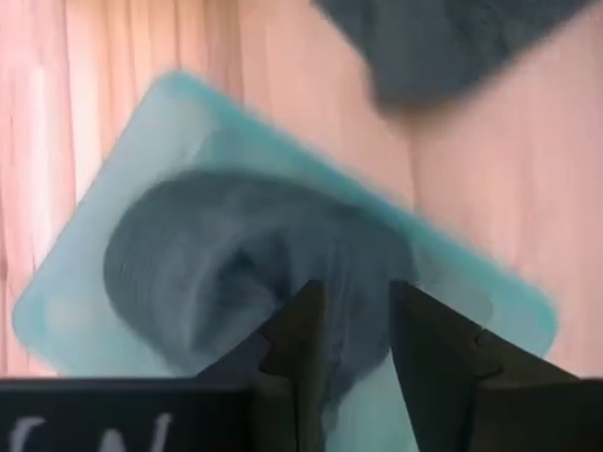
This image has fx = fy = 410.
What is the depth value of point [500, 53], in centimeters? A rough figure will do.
About 26 centimetres.

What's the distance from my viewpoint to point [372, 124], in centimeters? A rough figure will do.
About 28 centimetres.

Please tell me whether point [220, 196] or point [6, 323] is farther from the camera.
Point [6, 323].

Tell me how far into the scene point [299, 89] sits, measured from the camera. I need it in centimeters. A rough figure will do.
About 30 centimetres.

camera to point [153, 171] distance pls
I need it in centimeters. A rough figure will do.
About 31 centimetres.

